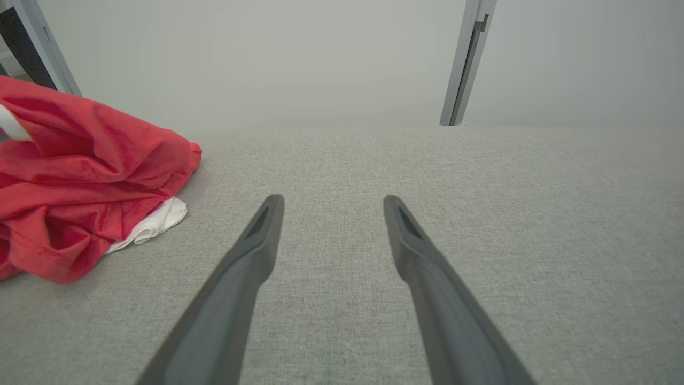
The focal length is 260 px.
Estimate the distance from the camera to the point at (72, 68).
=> ~0.614 m
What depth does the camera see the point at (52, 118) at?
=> ~0.164 m
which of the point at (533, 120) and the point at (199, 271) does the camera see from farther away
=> the point at (533, 120)
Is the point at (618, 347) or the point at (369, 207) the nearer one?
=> the point at (618, 347)
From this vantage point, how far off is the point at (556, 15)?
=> ~0.563 m
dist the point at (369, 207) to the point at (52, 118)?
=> ~0.244 m
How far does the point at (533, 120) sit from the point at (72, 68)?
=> ~1.212 m
